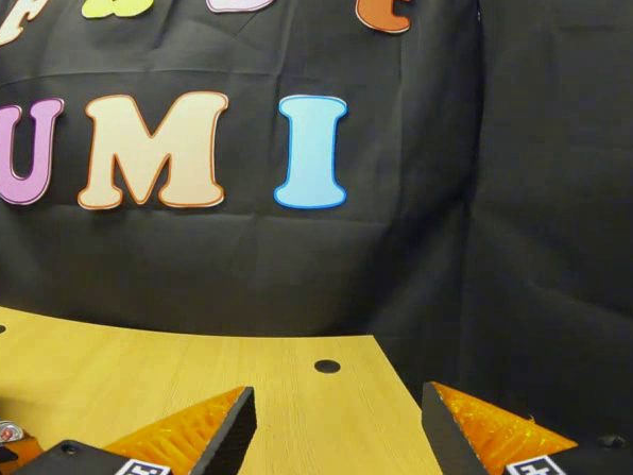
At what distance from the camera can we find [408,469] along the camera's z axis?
0.403 meters

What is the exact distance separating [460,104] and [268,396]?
908 mm

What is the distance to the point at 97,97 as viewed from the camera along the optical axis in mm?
720

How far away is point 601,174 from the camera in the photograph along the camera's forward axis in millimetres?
480

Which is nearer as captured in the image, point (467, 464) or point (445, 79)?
point (467, 464)

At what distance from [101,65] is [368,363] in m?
1.118

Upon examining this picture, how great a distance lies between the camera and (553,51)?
54.0 cm

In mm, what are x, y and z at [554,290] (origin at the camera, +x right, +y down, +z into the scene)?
(488, 114, 592)

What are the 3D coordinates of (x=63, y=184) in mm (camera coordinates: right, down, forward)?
(-669, -173, 739)

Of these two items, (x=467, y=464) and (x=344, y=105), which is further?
(x=344, y=105)

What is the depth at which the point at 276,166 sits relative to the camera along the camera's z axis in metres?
0.814

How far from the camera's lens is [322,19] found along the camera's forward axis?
77.2 cm

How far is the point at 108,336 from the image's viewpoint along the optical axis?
777 mm

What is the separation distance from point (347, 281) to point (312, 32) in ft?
2.449

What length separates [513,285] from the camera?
71.0 centimetres

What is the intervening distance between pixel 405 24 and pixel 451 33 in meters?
0.133

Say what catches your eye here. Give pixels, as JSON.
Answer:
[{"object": "can", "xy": [5, 431]}]

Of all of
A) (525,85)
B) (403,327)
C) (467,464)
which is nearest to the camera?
(467,464)
